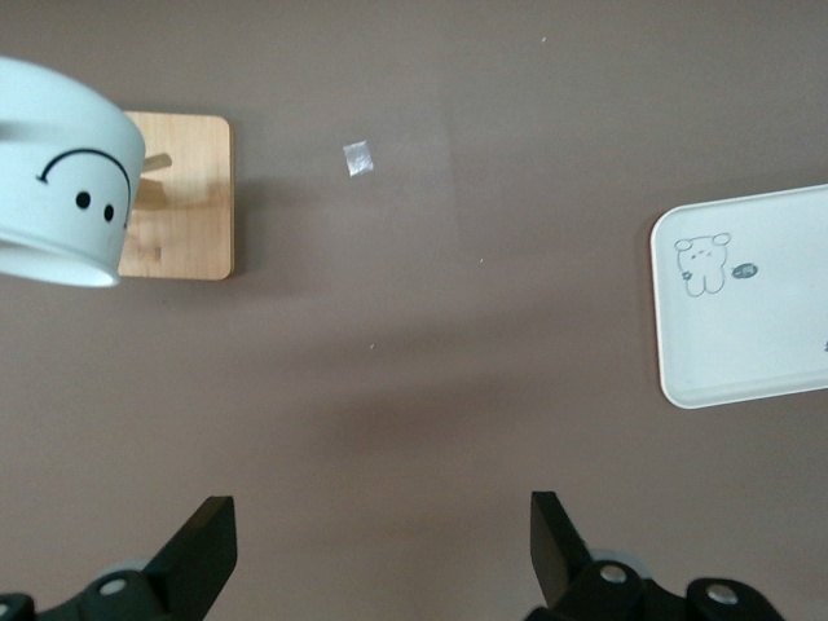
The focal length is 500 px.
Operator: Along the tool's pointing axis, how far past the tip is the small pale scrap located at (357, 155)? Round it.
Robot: 36 cm
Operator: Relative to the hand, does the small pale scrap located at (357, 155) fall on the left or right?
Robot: Left
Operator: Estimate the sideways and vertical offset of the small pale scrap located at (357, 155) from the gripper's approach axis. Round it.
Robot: Left 5 cm / up 19 cm
